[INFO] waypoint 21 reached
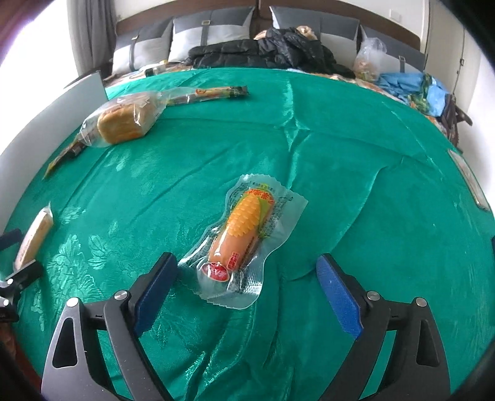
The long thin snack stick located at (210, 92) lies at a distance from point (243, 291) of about 11.3 inches.
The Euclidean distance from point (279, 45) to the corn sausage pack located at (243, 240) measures 37.3 inches.
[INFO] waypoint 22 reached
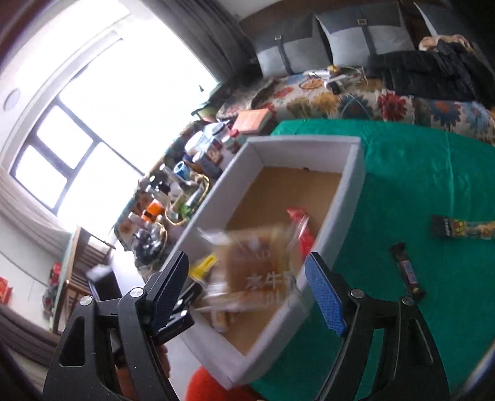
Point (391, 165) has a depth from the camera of 12.9 inches.
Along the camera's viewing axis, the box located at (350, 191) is 11.4 inches out.
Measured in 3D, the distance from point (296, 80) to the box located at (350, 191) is 41.0 inches.
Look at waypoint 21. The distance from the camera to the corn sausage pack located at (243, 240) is 4.4 inches.
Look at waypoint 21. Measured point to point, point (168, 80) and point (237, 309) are 20.2 inches apart.
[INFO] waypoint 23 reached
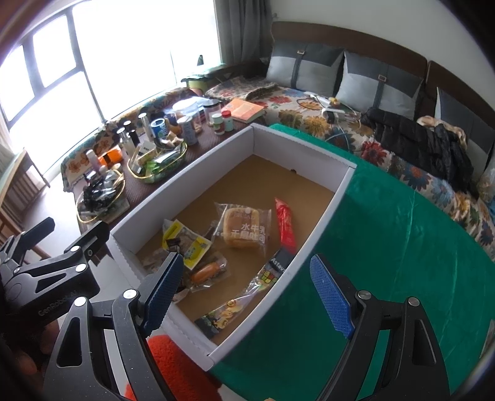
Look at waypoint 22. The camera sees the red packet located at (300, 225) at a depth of 14.7 inches.
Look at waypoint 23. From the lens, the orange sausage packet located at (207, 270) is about 13.7 inches away.
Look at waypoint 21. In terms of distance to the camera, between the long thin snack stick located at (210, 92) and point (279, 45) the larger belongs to point (279, 45).
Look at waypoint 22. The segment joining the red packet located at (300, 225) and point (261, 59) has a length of 53.0 inches.
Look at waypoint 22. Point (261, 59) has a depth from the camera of 44.0 inches.
